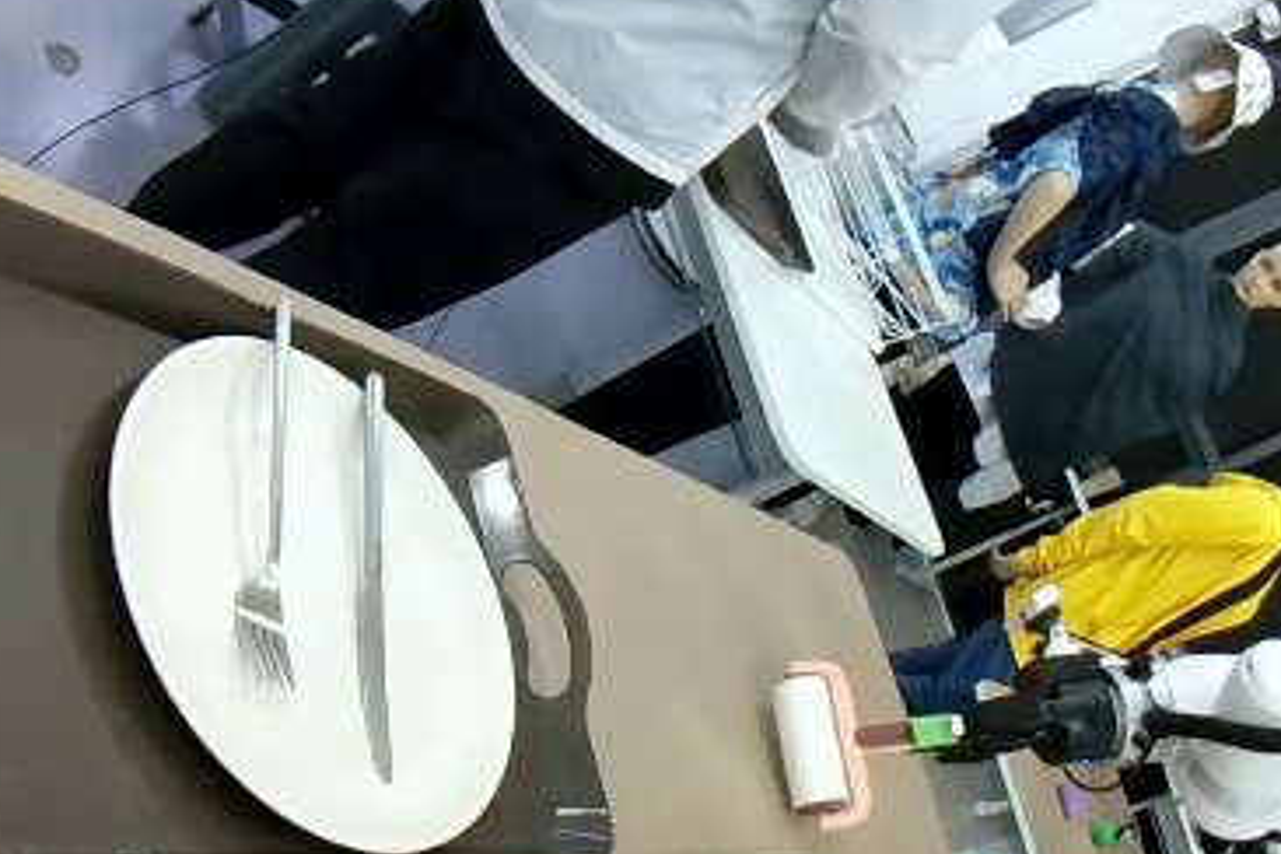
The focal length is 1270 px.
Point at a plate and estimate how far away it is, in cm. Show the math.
Position in the image: (194, 425)
Edges: (188, 349), (436, 844)
Size in the image = √((436 − 188)² + (844 − 349)²) = 554 px
True size ≈ 24.9 cm
Depth = focal length × true size / size in the image = 1270 × 24.9 / 554 = 57.1 cm
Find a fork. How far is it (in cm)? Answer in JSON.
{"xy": [264, 642], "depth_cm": 52.7}
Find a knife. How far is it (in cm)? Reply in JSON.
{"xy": [372, 386], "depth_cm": 64.1}
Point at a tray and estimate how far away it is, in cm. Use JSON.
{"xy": [92, 789], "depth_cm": 43.4}
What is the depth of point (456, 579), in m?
0.663
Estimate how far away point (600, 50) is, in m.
1.058
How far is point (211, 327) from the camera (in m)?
0.573
